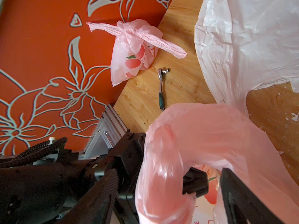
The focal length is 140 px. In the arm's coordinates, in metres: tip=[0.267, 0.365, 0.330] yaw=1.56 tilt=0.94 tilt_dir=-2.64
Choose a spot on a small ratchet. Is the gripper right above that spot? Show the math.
Small ratchet: at (160, 93)
Spot straight below the gripper: (240, 155)
Gap right in the image ≈ -0.234 m
Gap up in the image ≈ 0.190 m
Image right, in the arm's axes = (cos(yaw), sin(yaw)) = (cos(1.56), sin(1.56)) = (0.011, 1.000)
Image up, in the arm's axes = (-sin(yaw), cos(yaw)) = (-1.000, 0.011)
Move = gap right × image right + gap up × image up = -0.234 × (0.011, 1.000) + 0.190 × (-1.000, 0.011) = (-0.193, -0.232) m
Target = tip + move = (0.267, 0.365) + (-0.193, -0.232) = (0.074, 0.133) m
Length of the move = √((-0.193)² + (-0.232)²) = 0.302 m
Lined up (within 0.02 m)? 0.302 ≥ 0.02, so no
